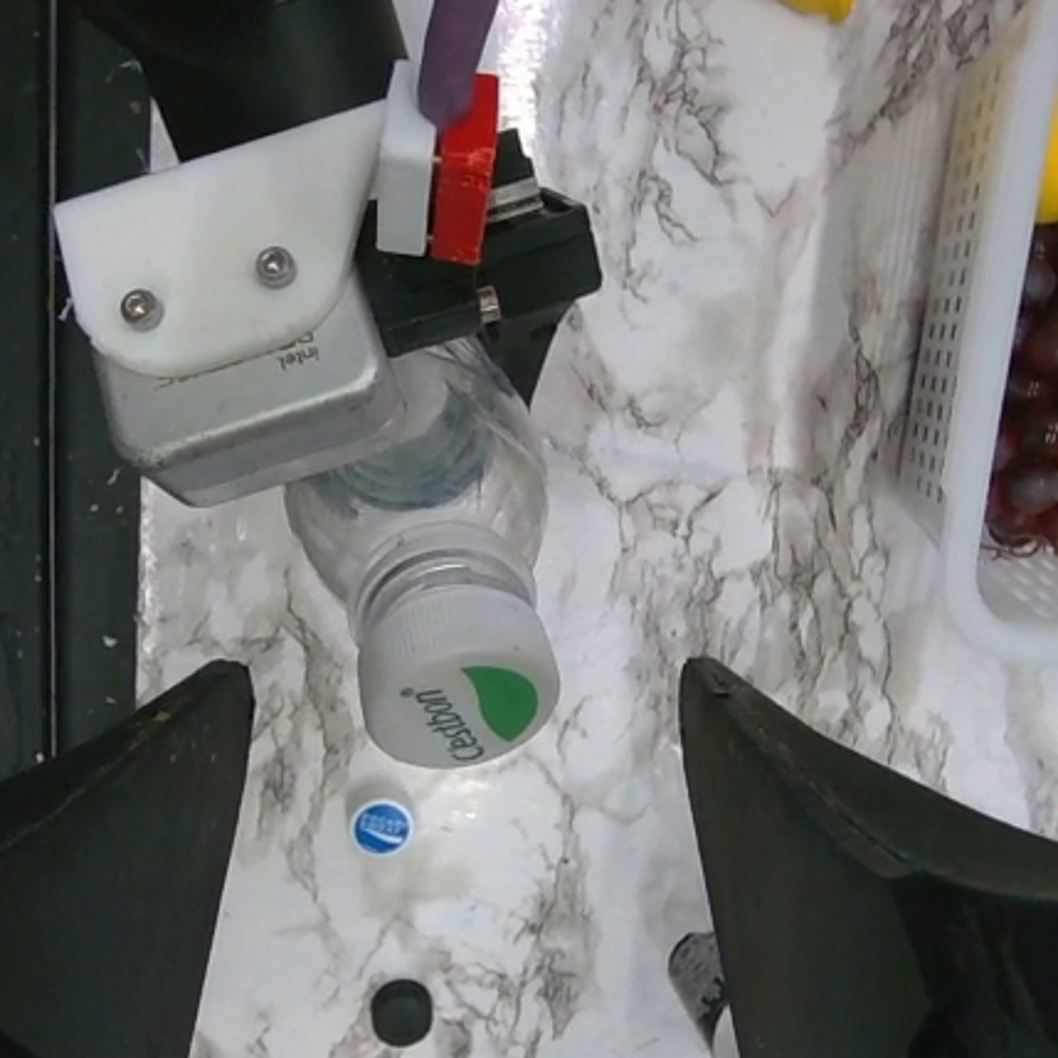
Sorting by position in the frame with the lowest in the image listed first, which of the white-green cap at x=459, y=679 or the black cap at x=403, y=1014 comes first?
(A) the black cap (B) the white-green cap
A
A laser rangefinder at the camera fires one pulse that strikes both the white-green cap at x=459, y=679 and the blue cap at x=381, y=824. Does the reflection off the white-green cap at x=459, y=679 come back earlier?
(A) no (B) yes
B
